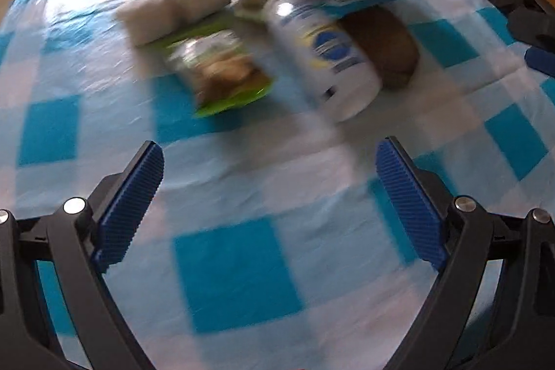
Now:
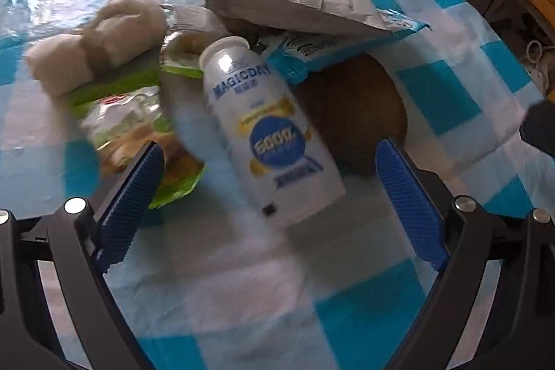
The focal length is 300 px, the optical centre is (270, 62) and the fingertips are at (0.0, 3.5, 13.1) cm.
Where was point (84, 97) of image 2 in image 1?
[169, 41]
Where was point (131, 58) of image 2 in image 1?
[203, 16]
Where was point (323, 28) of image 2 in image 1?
out of view
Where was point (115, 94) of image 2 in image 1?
[197, 35]
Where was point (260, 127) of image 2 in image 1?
[318, 38]
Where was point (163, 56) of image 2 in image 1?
[233, 9]
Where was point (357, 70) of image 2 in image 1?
[379, 17]
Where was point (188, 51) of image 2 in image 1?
[254, 5]
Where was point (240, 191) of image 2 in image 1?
[301, 97]
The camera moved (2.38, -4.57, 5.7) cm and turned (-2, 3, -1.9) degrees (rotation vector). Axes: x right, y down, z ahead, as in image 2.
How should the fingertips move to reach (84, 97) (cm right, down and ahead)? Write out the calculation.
Match in image 1: (169, 41)
Lens distortion: too large to triangulate
Estimated depth ≈ 15.2 cm
Right of the camera ≈ -11.0 cm
Down from the camera ≈ 2.1 cm
From the fingertips = (right, down, depth) − fingertips = (-11.0, 2.1, 15.2) − (0.0, 3.5, 13.1) = (-11.0, -1.4, 2.1) cm
Between the fingers? no
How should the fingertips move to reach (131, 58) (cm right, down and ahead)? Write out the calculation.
Match in image 1: (203, 16)
Lens distortion: too large to triangulate
Estimated depth ≈ 17.6 cm
Right of the camera ≈ -8.8 cm
Down from the camera ≈ -0.2 cm
From the fingertips = (right, down, depth) − fingertips = (-8.8, -0.2, 17.6) − (0.0, 3.5, 13.1) = (-8.8, -3.7, 4.5) cm
Between the fingers? no
